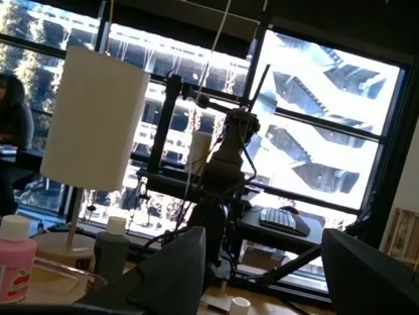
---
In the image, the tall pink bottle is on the left.
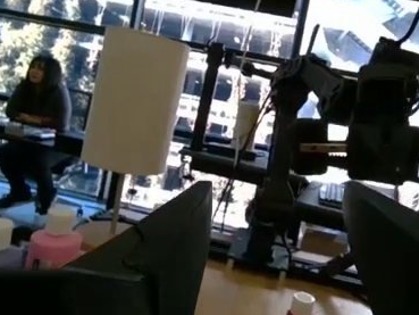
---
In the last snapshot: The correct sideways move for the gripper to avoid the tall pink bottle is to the right.
